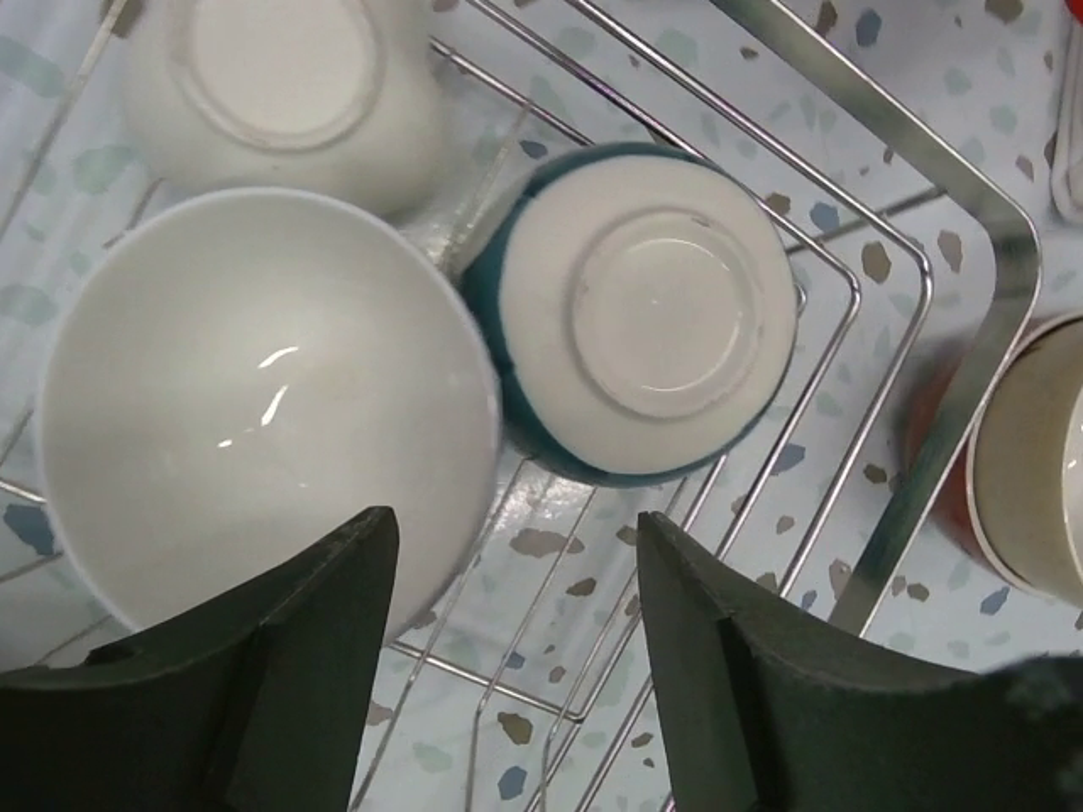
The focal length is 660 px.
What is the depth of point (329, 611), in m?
0.10
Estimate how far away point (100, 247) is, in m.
0.23
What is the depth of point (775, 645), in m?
0.07
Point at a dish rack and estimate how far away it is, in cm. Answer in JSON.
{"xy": [434, 647], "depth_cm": 27.0}
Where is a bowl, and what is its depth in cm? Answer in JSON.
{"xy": [264, 371], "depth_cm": 19.1}
